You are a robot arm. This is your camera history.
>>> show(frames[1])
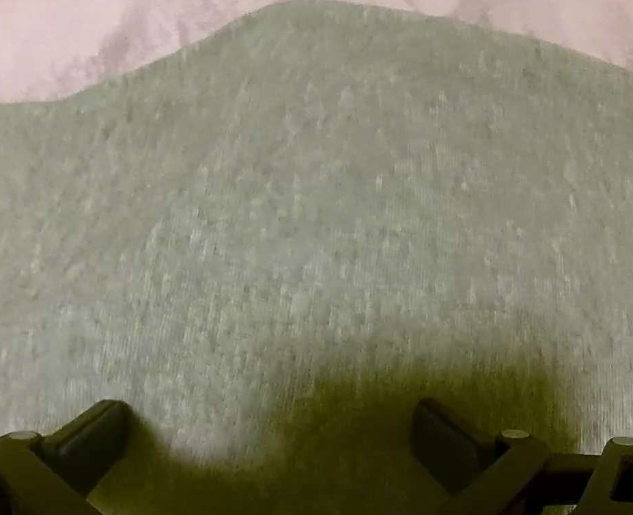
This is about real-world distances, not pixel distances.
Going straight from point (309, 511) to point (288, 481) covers 10 millimetres.
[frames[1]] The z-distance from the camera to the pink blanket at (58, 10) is 235 millimetres.
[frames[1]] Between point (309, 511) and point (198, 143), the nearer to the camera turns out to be point (309, 511).
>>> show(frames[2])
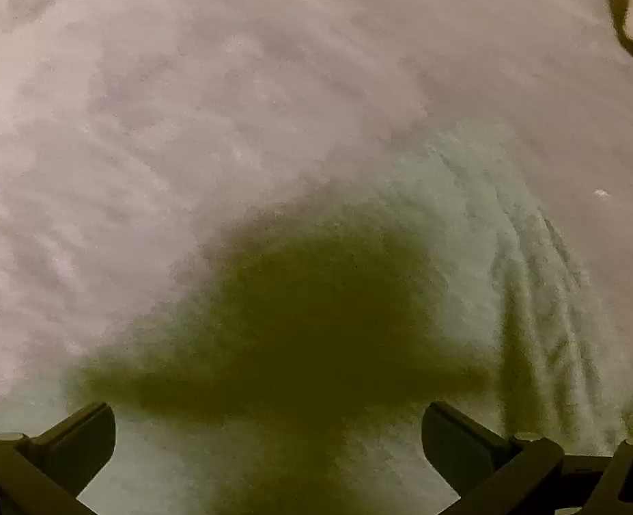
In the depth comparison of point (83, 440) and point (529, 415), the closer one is point (83, 440).
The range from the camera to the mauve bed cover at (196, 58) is 261 millimetres.
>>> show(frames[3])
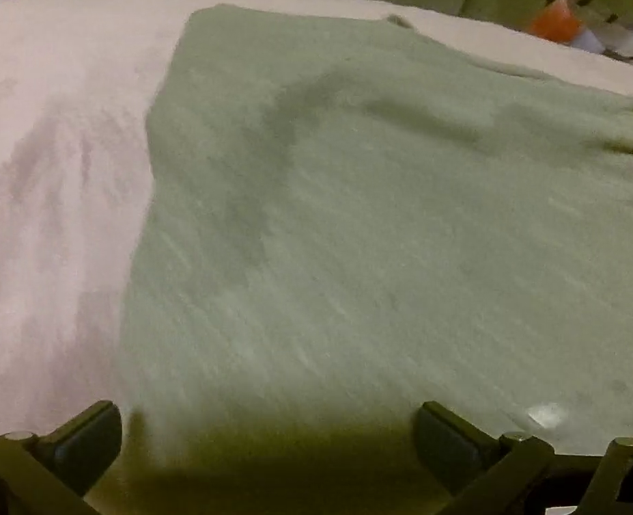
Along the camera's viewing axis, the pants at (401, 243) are 214 millimetres out.
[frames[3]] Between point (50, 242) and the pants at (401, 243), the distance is 167 millimetres.
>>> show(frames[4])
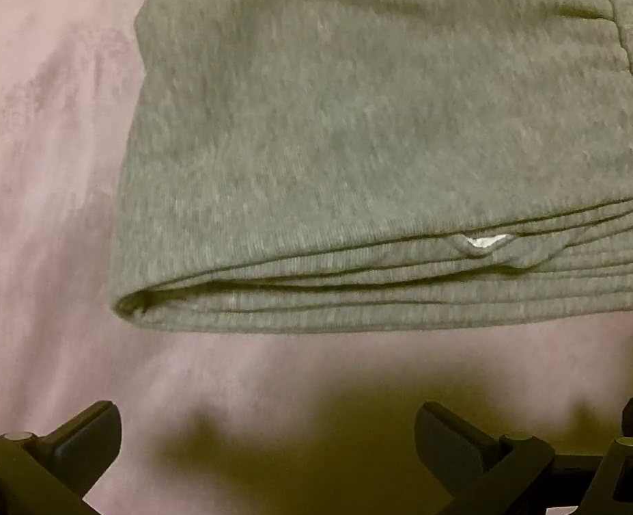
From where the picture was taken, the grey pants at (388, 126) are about 228 millimetres away.
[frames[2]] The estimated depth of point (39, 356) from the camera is 194 millimetres.
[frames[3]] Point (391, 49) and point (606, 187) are 135 millimetres apart.
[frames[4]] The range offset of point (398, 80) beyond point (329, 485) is 40 millimetres.
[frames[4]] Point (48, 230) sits 243 millimetres from the camera.
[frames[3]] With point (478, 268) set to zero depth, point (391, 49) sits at 40 millimetres.
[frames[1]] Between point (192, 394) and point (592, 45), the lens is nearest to point (192, 394).
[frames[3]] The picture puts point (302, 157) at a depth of 226 millimetres.
